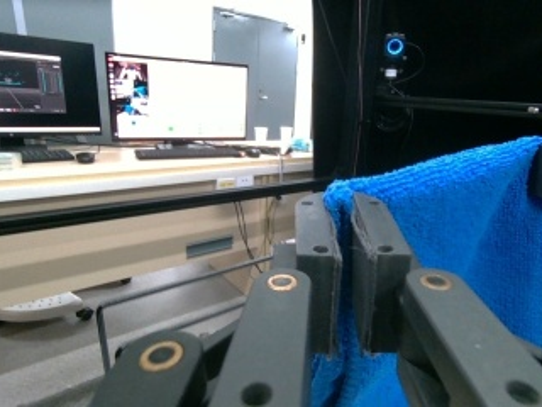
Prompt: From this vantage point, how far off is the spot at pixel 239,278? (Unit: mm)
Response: 1949mm

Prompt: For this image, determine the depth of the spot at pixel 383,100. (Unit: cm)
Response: 136.2cm

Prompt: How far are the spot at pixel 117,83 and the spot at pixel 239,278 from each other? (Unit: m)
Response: 1.073m

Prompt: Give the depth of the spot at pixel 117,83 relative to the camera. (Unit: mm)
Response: 1545mm

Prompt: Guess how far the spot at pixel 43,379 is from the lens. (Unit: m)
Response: 1.353m

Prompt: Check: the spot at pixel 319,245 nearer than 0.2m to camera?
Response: yes

